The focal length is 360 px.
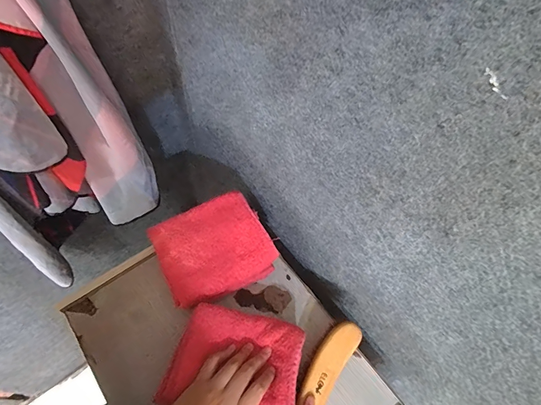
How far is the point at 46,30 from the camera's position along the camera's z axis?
33.8 cm

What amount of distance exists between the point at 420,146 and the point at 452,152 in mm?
24

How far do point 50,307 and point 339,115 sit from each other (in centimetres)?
87.5

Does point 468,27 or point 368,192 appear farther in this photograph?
point 368,192

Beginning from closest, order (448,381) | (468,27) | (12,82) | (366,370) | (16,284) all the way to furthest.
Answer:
(468,27)
(12,82)
(448,381)
(366,370)
(16,284)

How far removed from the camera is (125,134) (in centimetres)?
47.2

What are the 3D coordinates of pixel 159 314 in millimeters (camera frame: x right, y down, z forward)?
(-155, 158, 499)

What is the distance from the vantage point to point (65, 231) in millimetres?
708

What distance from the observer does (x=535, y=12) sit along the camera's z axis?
16.5cm

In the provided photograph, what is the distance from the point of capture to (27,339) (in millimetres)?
901

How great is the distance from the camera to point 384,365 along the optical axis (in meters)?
0.537

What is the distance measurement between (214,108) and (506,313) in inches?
17.36

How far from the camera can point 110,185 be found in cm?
57.7

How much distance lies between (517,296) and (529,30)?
0.187 metres

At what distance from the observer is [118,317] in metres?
0.496

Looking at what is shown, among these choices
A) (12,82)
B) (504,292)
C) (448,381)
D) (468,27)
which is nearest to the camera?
(468,27)

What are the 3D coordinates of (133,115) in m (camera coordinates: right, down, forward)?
(-0.251, -0.158, 0.649)

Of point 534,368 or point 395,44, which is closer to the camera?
point 395,44

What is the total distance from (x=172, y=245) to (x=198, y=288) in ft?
0.224

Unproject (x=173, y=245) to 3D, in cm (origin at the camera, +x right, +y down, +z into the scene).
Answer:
(-13.2, 5.8, 48.2)

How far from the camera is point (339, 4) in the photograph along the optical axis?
0.825 ft

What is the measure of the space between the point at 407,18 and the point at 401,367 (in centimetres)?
44.5
